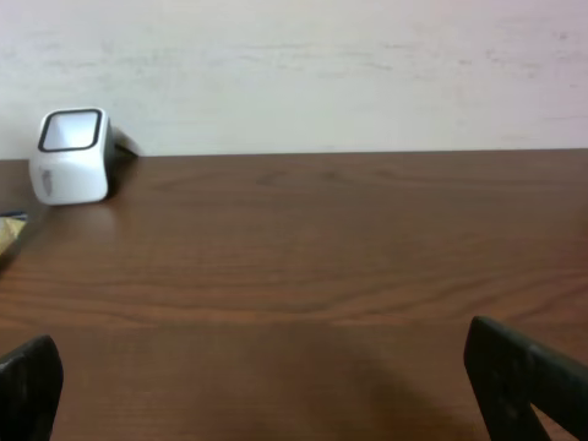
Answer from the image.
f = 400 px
Please tell me the depth of pixel (x=22, y=161) as seen from the camera.
A. 57 centimetres
B. 35 centimetres
C. 22 centimetres
-> A.
Report the depth value at pixel (x=310, y=328).
A. 22 centimetres
B. 32 centimetres
-> B.
How far away does pixel (x=495, y=407) sit from the point where this was shot?
A. 19 centimetres
B. 9 centimetres
C. 4 centimetres
-> B.
Give the depth of pixel (x=229, y=121) relative to the camera.
A. 58 centimetres
B. 6 centimetres
C. 13 centimetres
D. 27 centimetres
-> A.
Q: distance between pixel (x=374, y=387) and pixel (x=495, y=407)?
A. 36 centimetres
B. 20 centimetres
-> B.
What's the range from the camera to pixel (x=556, y=179)?
A. 231 centimetres
B. 114 centimetres
C. 56 centimetres
-> C.
